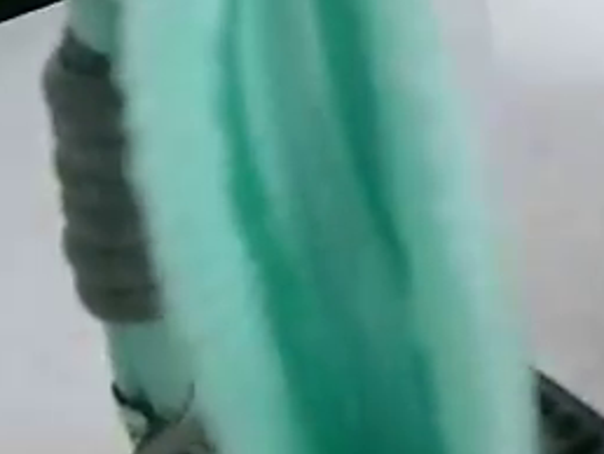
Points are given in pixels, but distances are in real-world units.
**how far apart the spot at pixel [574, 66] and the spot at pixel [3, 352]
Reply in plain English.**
About 21.0cm, straight-line.

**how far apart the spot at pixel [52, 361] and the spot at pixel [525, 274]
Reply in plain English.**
About 14.2cm, straight-line.

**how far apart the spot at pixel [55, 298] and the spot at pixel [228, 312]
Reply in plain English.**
About 25.9cm, straight-line.

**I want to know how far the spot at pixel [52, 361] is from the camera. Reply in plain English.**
Maybe 33.3cm.

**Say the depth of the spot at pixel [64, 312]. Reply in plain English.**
The depth is 34.6cm.

